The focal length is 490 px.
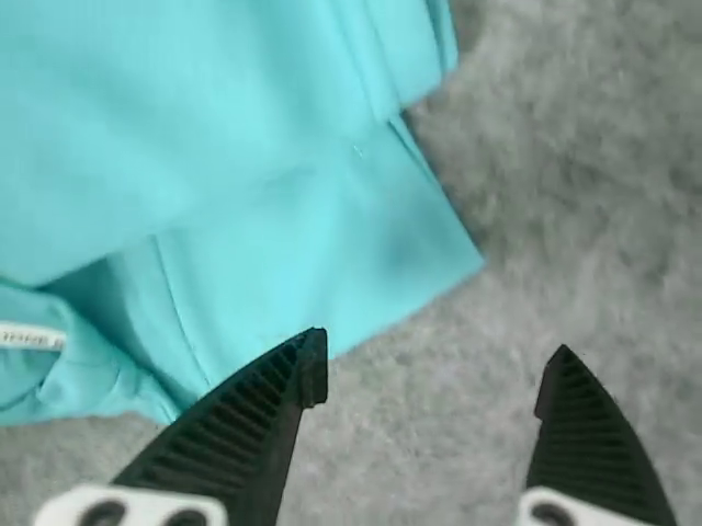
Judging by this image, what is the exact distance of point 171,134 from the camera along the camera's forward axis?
0.128 metres

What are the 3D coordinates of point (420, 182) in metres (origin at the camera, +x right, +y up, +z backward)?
(0.016, 0.023, -0.142)

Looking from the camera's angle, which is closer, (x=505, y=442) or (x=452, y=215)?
(x=452, y=215)

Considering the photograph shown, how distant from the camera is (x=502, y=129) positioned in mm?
138

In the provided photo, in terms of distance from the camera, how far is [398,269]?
15.3cm

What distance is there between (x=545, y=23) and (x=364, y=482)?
0.540 ft

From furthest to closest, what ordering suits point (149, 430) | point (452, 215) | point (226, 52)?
point (149, 430)
point (452, 215)
point (226, 52)

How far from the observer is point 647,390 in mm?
173

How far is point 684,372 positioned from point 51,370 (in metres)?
0.202

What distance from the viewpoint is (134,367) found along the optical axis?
15.7cm

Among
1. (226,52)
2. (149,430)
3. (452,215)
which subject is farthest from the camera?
(149,430)

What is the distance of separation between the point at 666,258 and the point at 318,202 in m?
0.108

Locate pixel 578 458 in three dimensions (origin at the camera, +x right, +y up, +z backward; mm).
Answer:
(36, -33, -84)

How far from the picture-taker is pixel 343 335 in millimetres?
162

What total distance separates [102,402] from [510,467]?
143 millimetres

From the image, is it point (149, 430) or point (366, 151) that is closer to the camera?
point (366, 151)

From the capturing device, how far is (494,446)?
0.598 feet

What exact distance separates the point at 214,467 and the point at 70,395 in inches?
3.49

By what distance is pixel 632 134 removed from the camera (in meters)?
0.139

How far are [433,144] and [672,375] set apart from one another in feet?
0.383

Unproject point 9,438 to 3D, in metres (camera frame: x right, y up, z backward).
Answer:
(-0.130, -0.065, -0.181)

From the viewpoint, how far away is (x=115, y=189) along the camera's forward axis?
0.434 ft
